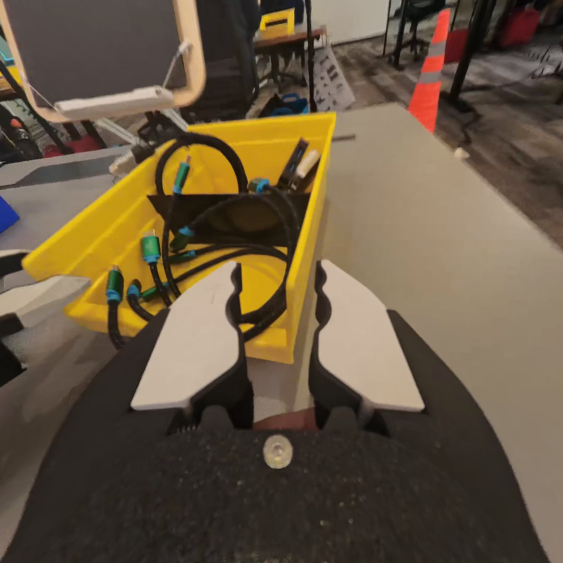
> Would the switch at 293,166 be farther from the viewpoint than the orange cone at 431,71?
No
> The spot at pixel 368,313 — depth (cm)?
About 9.1 cm
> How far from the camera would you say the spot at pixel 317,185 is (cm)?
About 20.1 cm
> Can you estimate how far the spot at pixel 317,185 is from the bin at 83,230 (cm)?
About 21.3 cm
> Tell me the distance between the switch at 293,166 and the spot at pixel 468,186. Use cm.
About 24.3 cm
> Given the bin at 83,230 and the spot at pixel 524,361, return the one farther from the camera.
The bin at 83,230
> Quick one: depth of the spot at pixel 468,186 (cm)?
About 33.4 cm
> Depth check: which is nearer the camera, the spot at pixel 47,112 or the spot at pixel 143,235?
The spot at pixel 143,235
